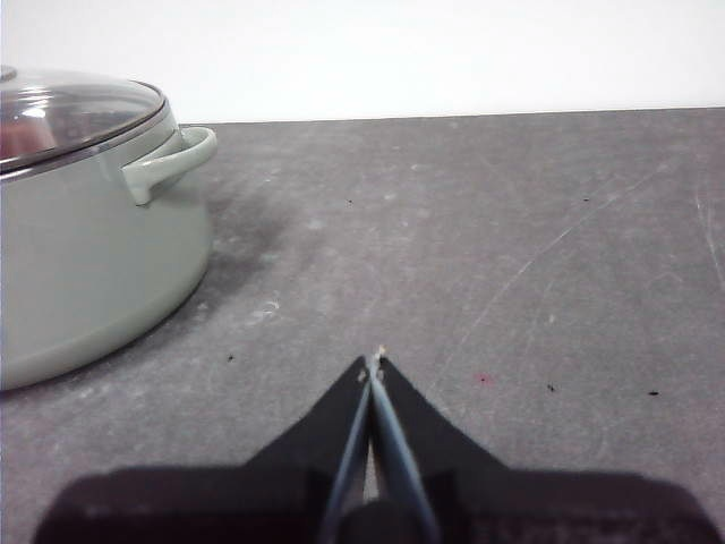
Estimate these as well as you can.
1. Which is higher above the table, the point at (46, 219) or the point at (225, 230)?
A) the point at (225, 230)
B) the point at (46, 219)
B)
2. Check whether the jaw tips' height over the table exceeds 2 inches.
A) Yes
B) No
A)
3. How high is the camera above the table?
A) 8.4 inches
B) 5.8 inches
A)
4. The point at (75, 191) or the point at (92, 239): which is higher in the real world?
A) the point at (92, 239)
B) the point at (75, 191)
B)
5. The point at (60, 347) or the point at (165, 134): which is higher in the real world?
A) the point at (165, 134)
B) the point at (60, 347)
A)
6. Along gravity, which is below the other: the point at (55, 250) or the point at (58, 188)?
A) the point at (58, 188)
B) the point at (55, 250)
B)
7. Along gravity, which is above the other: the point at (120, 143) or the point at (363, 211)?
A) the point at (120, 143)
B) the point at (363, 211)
A)
